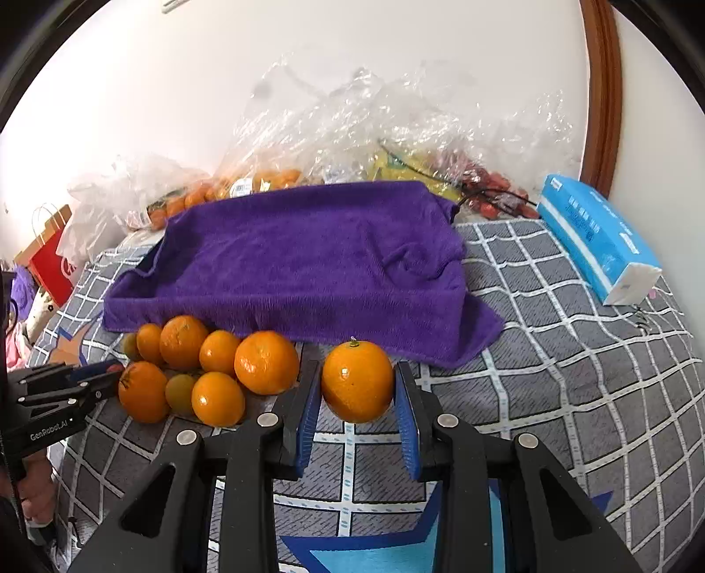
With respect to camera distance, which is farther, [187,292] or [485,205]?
[485,205]

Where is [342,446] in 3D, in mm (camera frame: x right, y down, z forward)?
(-8, 77, 129)

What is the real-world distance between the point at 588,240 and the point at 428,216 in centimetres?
16.6

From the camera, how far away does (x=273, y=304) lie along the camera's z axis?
0.170 m

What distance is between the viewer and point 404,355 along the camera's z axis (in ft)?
0.549

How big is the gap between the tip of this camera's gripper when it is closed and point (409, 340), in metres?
0.049

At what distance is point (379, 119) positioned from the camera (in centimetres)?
31.4

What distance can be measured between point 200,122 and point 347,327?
51.5 cm

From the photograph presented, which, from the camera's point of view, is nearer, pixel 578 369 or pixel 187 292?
pixel 578 369

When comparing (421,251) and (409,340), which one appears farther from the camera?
(421,251)

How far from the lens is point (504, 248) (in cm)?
24.3

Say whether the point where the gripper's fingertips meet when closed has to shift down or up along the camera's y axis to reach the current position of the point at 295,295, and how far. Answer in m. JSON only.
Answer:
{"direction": "up", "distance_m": 0.039}

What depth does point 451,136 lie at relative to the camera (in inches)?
11.03

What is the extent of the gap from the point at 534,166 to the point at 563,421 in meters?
0.397

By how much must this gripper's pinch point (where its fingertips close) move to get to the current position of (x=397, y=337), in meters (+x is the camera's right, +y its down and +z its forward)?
(0.023, -0.013, 0.039)

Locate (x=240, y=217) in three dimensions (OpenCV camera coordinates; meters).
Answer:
(-0.159, -0.111, 0.330)

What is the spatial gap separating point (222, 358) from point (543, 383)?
0.203m

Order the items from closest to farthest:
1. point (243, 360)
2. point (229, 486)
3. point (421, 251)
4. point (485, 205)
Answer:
point (229, 486) → point (243, 360) → point (421, 251) → point (485, 205)

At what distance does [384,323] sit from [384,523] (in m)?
0.116

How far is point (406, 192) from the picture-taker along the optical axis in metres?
0.299

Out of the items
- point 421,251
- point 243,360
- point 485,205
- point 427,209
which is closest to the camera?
point 243,360

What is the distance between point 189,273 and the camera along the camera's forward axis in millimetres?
262

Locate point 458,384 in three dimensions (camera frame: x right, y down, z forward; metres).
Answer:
(0.059, 0.049, 0.146)

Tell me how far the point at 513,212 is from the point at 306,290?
26.6cm

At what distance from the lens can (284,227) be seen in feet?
1.018

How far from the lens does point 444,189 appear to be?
0.318 metres

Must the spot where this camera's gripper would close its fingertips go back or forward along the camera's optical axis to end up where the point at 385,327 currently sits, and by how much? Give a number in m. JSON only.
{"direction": "forward", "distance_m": 0.039}
